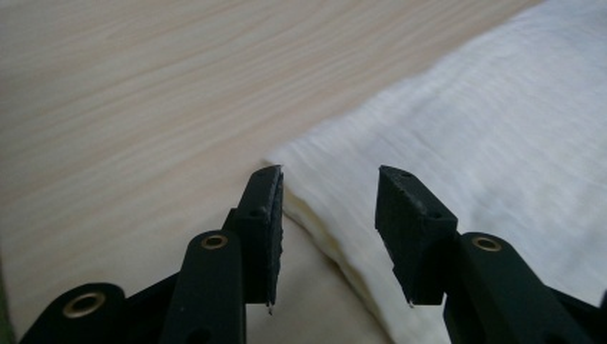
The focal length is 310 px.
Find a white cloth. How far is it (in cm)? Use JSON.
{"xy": [490, 125], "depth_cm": 18.0}
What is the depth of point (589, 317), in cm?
5.7
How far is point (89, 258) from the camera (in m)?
0.14
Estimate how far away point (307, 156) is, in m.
0.17
